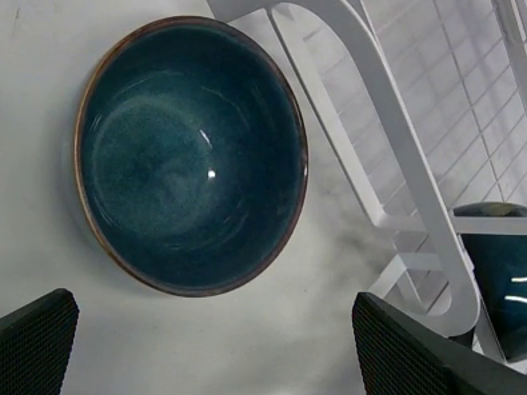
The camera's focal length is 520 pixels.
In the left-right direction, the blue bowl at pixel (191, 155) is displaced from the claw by 2cm to the left.
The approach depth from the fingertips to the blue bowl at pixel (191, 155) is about 17cm.
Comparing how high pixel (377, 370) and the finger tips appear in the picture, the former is lower.
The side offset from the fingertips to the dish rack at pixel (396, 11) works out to 14cm to the right.
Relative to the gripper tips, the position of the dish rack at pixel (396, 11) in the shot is higher.
